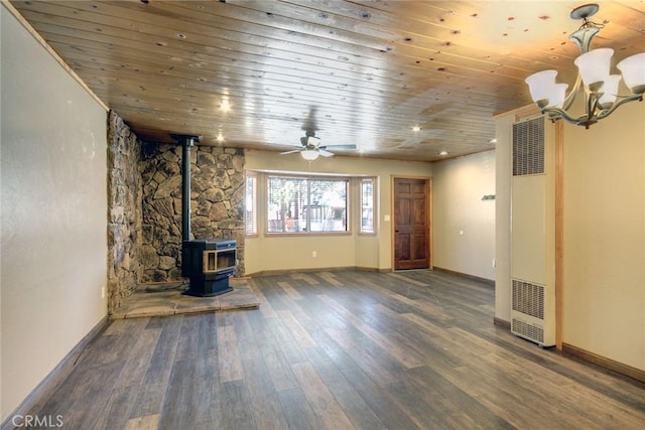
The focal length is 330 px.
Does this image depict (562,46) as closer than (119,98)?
Yes

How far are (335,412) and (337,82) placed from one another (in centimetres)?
255

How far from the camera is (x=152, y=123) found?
4316mm

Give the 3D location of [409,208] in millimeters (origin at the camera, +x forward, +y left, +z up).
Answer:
(7332, -1957, 136)

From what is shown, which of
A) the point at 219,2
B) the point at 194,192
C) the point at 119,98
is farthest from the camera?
the point at 194,192

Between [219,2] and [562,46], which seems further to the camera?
[562,46]

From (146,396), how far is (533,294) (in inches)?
138

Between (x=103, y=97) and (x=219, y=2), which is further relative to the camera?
(x=103, y=97)

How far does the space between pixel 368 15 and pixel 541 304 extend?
9.94 ft

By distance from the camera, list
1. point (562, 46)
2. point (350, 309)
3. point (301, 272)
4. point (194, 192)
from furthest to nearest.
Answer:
1. point (301, 272)
2. point (194, 192)
3. point (350, 309)
4. point (562, 46)

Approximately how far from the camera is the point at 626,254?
2.66 m

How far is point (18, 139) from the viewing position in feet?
6.45

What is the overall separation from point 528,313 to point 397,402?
6.25ft

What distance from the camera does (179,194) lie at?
18.4 ft

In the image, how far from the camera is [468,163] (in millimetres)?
6391

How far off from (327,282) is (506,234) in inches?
125

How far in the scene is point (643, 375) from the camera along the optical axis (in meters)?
2.50

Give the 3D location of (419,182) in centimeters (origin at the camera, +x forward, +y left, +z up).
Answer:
(741, -221, 73)

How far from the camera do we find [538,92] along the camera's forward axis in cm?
201

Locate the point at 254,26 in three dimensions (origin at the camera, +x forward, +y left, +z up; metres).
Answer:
(2.00, 0.42, 1.16)

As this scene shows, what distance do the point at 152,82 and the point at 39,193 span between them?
4.25 feet

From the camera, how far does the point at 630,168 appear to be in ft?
8.60

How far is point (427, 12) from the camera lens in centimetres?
187
